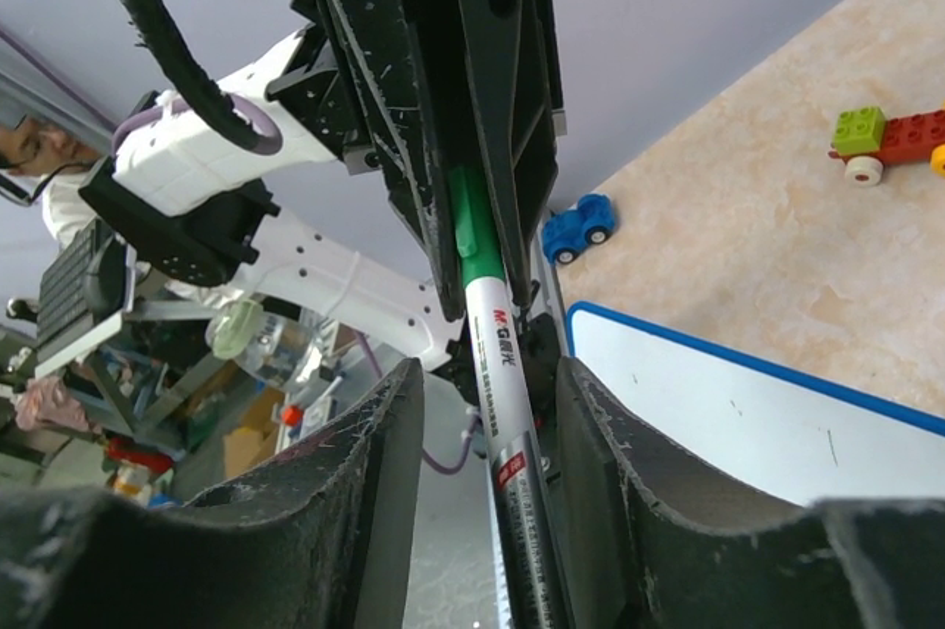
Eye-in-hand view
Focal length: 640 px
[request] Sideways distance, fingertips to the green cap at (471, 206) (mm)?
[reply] left 6 millimeters
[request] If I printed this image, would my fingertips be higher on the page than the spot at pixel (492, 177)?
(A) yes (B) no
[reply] B
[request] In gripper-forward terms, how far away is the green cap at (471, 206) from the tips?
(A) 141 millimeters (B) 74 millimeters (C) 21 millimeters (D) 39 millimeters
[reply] D
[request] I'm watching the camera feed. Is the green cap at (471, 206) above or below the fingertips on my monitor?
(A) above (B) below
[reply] A
